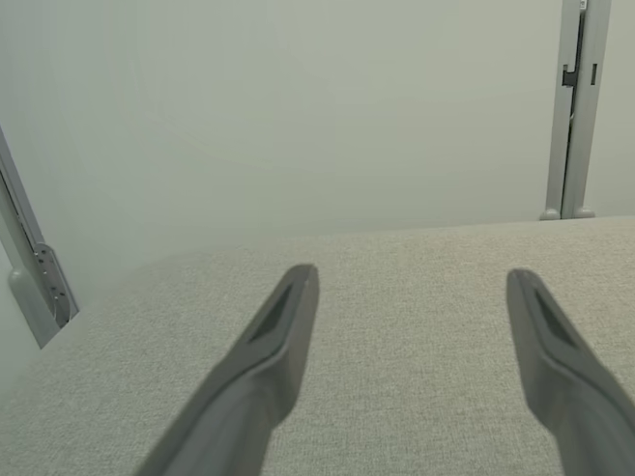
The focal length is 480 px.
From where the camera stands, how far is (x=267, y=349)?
0.083 metres

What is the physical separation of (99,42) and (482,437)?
2.751 feet

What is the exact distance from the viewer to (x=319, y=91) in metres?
0.819

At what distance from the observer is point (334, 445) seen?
0.266 metres

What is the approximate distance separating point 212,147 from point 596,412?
2.834ft

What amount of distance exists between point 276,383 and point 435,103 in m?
0.793

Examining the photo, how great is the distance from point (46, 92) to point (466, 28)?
70.3cm

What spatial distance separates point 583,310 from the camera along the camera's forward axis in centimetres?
33.2

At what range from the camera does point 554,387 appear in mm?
74

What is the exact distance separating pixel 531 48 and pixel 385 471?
74.3 centimetres

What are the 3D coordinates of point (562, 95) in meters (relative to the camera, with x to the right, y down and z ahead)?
(0.424, -0.251, 0.771)

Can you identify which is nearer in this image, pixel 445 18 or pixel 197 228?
pixel 445 18

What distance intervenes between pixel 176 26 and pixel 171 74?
7.6cm

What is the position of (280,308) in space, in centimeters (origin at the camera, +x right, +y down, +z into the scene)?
(-0.7, 1.4, 9.4)

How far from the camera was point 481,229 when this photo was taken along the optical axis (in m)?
0.505

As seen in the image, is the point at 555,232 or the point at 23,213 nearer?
the point at 555,232

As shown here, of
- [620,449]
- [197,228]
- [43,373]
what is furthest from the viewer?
[197,228]

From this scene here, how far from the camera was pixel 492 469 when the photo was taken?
0.233 meters

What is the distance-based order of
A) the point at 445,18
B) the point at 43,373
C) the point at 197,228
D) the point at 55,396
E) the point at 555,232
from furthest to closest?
the point at 197,228 → the point at 445,18 → the point at 555,232 → the point at 43,373 → the point at 55,396

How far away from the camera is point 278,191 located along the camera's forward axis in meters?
0.899

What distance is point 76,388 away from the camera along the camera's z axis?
0.363 m

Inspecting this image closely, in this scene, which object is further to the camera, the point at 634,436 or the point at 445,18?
the point at 445,18

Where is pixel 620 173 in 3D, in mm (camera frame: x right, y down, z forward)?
(560, -123, 804)
